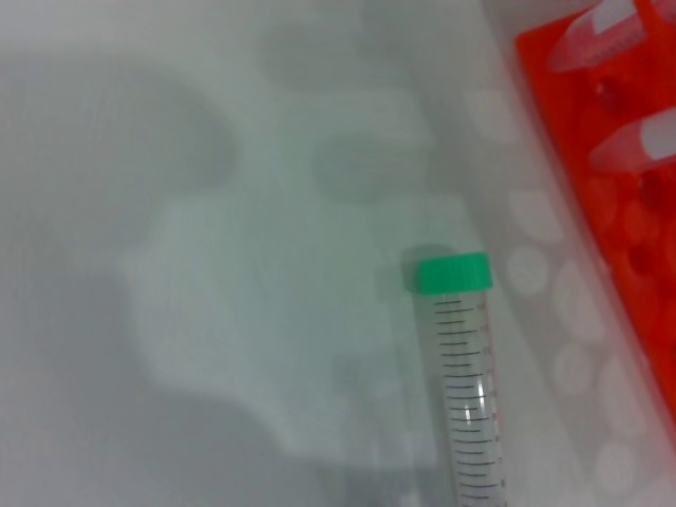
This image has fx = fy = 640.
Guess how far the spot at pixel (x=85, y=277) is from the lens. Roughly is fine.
16 centimetres
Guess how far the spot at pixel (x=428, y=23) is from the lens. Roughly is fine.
20 centimetres
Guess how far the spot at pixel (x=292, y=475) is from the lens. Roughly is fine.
17 centimetres
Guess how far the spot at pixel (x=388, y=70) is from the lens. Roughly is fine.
20 centimetres
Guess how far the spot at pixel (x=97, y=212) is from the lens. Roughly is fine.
16 centimetres
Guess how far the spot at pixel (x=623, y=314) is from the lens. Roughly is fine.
22 centimetres
